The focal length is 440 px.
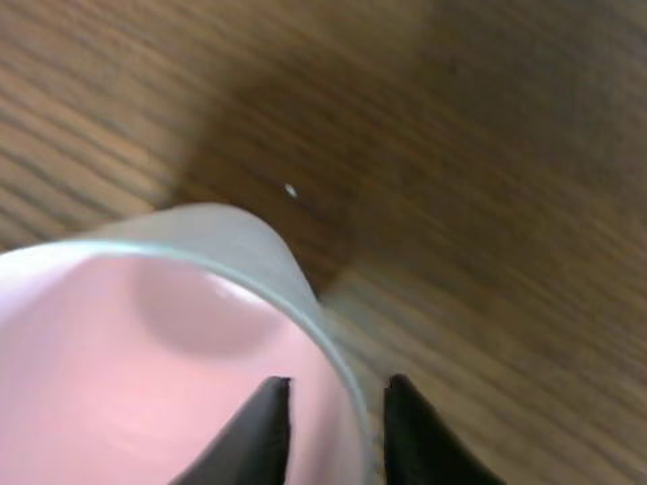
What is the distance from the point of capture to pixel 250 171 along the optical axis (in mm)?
148

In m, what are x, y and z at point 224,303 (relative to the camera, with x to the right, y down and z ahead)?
(-0.031, 0.019, 0.138)

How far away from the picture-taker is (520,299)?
15.3 cm

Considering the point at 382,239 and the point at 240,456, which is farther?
the point at 382,239

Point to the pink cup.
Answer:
[95, 364]

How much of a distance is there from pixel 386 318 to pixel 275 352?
4.1 centimetres

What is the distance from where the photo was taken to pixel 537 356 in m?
0.156

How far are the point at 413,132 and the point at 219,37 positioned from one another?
7.1 centimetres

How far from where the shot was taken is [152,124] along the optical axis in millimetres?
146

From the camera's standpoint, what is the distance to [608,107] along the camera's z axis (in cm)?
14.3

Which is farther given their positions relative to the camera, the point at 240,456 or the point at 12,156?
the point at 12,156

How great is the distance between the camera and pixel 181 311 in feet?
0.441

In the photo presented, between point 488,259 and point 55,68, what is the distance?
0.159 m

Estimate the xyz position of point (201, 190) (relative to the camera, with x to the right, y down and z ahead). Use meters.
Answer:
(-0.042, -0.018, 0.149)

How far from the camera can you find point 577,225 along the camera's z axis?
5.87 inches

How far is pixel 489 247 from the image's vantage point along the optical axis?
0.494 feet
